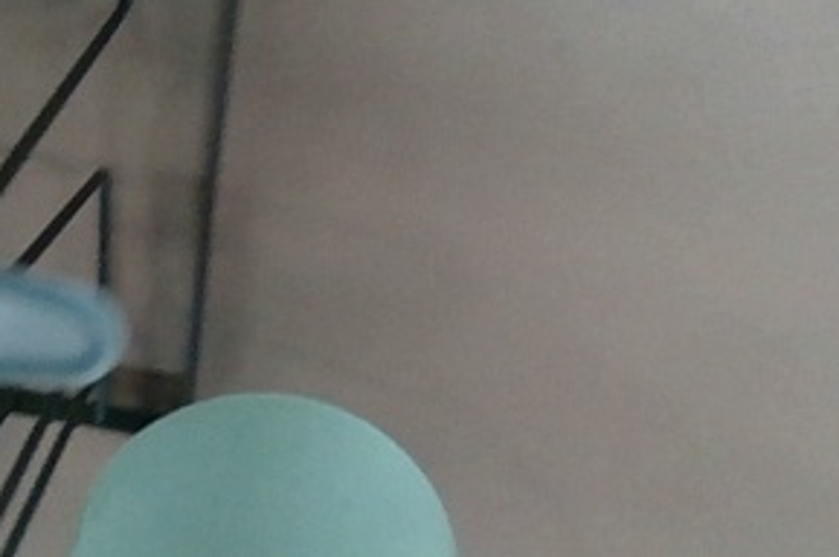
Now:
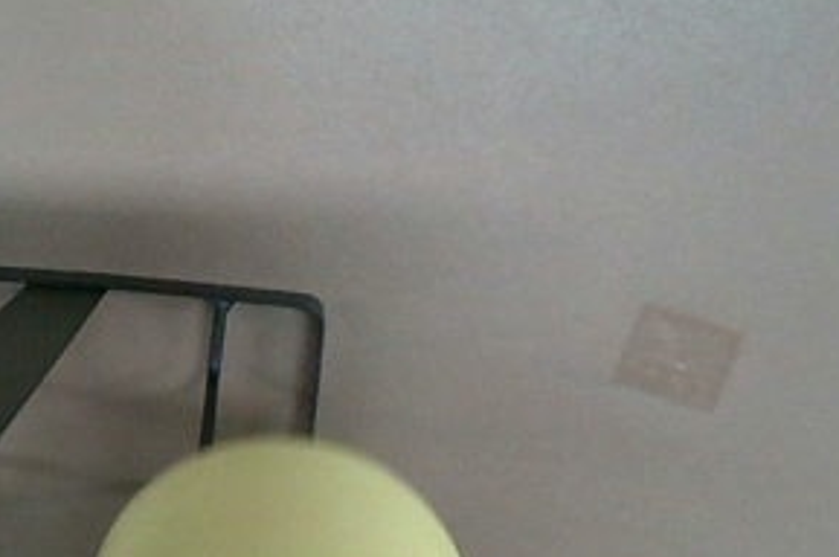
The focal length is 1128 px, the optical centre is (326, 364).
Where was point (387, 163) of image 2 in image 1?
out of view
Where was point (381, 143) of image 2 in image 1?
out of view
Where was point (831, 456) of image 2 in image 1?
out of view
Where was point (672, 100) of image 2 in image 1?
out of view
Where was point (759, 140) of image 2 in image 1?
out of view
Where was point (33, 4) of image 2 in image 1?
out of view
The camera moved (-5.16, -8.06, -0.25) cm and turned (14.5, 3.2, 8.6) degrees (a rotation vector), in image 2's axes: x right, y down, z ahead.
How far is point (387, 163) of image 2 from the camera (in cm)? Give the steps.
Match in image 1: out of view, so can't triangulate
Depth ~ 28.7 cm
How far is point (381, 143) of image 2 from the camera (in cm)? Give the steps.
Match in image 1: out of view, so can't triangulate
Depth ~ 28.6 cm
